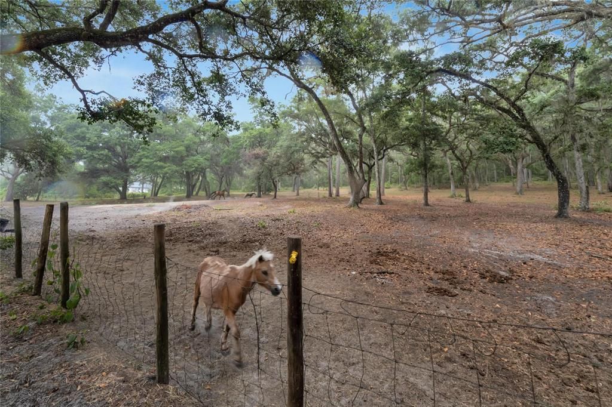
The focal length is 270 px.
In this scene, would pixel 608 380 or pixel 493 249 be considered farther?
pixel 493 249

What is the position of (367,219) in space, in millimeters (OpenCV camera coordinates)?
(2965, 759, 12797)

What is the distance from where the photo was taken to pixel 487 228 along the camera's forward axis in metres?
10.4

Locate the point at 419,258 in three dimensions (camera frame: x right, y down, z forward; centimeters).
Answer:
(290, 141, 680)

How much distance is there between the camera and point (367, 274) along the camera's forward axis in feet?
19.0

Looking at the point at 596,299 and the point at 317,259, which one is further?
the point at 317,259

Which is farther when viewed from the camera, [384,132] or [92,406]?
[384,132]

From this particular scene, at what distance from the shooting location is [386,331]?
3.50 m

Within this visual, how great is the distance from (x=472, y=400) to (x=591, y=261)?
6665 mm

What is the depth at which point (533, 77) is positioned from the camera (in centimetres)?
1302

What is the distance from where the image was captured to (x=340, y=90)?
33.3 feet

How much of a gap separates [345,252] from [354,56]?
6.37 meters

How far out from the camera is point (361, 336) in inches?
133

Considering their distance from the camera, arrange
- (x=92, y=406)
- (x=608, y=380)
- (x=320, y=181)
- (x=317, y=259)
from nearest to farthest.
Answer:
(x=92, y=406) < (x=608, y=380) < (x=317, y=259) < (x=320, y=181)

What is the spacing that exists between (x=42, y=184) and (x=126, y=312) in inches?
1747

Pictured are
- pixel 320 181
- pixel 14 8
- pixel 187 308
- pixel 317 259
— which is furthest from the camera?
pixel 320 181

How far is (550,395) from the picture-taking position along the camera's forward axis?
2443 millimetres

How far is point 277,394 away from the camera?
247cm

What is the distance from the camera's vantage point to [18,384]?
8.25 ft

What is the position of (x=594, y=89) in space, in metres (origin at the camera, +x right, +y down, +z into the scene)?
(10.82, -4.27, 10.02)

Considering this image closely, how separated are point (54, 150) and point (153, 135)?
924 inches

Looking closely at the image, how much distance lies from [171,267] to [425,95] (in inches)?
536

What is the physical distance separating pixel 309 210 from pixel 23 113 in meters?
19.0
